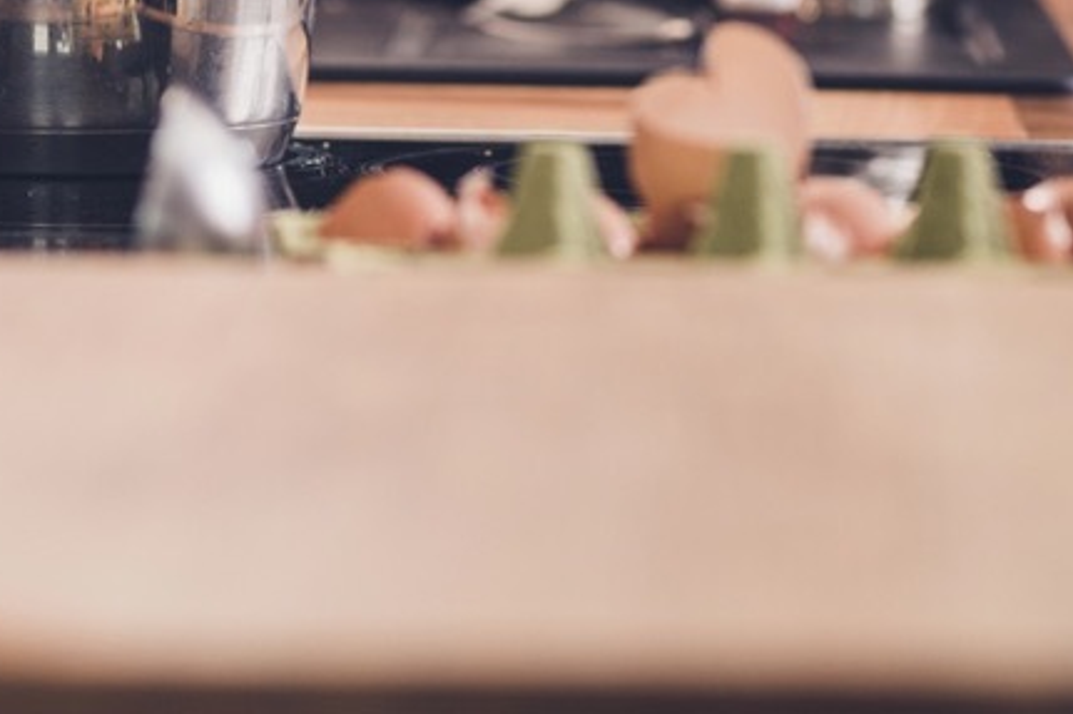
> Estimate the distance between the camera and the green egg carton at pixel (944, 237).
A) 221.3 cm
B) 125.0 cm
B)
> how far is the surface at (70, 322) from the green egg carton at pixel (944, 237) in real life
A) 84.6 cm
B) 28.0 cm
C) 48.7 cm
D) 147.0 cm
B)
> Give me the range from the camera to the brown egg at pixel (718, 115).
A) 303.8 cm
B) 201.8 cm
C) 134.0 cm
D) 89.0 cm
C)
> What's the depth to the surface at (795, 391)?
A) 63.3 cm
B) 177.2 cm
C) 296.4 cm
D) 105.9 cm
D)
